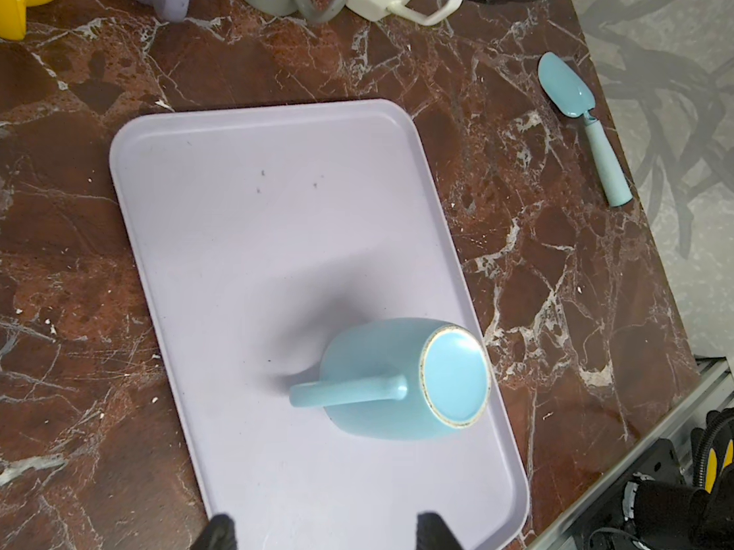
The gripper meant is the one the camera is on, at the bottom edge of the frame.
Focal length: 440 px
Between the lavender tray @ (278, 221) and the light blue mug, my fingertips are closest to the light blue mug.
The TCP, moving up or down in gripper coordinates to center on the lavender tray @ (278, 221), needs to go 0.025 m down.
